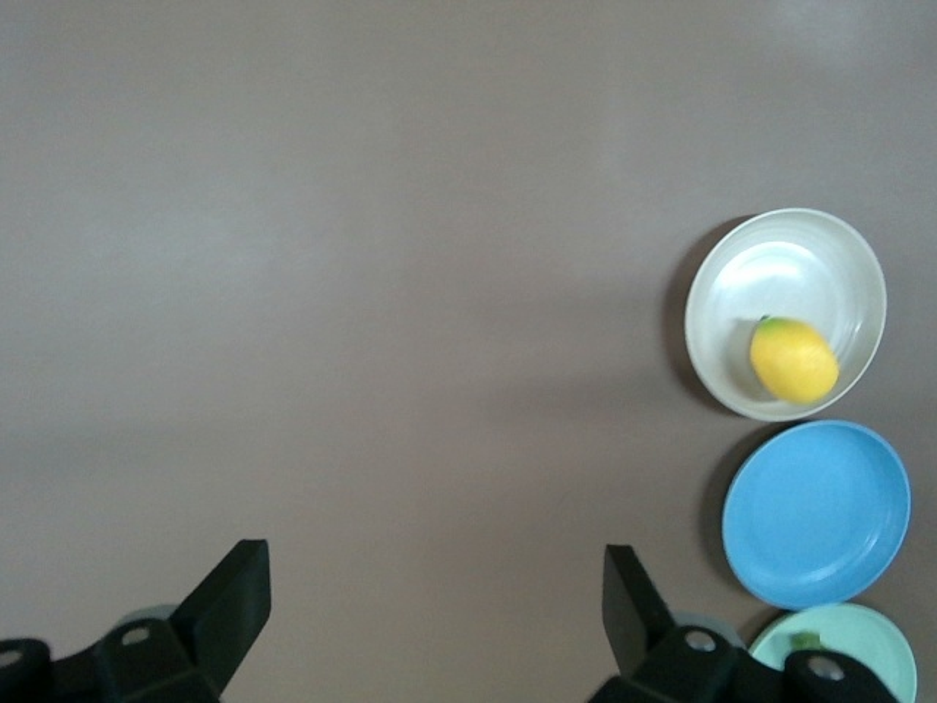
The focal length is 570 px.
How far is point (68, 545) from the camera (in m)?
0.53
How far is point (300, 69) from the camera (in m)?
0.48
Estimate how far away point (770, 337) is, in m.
0.51
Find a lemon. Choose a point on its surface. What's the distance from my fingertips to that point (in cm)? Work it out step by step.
Where the fingertips would meet: pixel (437, 572), depth ≈ 16.4 cm
Lemon: pixel (795, 365), depth ≈ 49.6 cm
Ahead = object depth - fingertip depth = 49.6 - 16.4 = 33.2 cm
Right of the fingertips ≈ 29.4 cm
Down from the fingertips ≈ -5.6 cm
Straight-line distance = √(ahead² + right² + down²) = √(33.2² + 29.4² + (-5.6)²) = 44.7 cm
